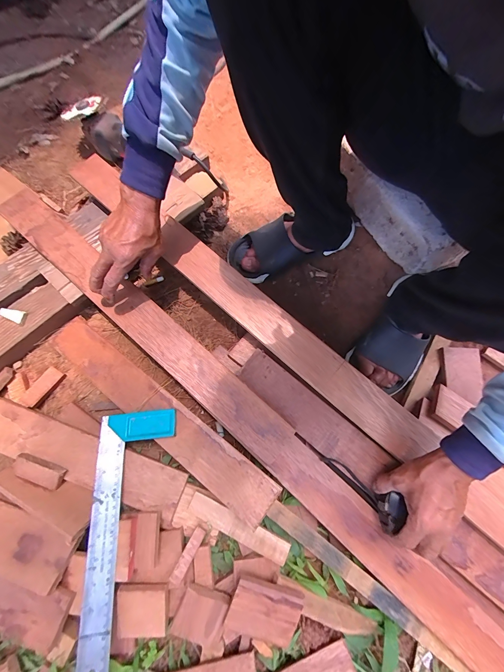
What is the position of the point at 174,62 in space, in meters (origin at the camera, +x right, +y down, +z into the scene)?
(-0.081, -0.283, 0.287)

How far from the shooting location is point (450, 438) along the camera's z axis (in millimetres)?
342

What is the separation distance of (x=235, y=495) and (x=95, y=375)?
0.293 metres

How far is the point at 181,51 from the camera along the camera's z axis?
0.281 m

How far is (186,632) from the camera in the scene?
0.356m

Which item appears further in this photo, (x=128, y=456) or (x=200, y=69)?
(x=128, y=456)

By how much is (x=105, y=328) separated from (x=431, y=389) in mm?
584

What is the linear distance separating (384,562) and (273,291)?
1.498ft

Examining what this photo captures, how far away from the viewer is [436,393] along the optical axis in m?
0.452

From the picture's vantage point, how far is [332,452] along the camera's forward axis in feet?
1.381

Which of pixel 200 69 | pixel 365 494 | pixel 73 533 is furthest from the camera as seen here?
pixel 365 494

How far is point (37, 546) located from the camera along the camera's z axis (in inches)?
13.93

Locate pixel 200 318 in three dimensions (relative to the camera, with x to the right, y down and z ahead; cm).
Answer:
(-9.7, -3.3, 52.1)

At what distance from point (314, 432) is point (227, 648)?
0.300m

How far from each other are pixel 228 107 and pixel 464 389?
2.648ft

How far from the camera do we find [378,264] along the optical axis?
1.844ft

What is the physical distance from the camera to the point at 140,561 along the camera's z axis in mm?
358

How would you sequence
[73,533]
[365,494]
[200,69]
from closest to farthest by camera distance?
[200,69], [73,533], [365,494]

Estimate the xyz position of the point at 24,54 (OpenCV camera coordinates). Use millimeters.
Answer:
(-608, -752, 741)

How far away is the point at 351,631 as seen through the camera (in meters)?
0.375

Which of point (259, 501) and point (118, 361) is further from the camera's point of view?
point (118, 361)

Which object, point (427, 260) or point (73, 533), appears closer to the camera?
point (73, 533)

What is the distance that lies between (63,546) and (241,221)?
24.02 inches
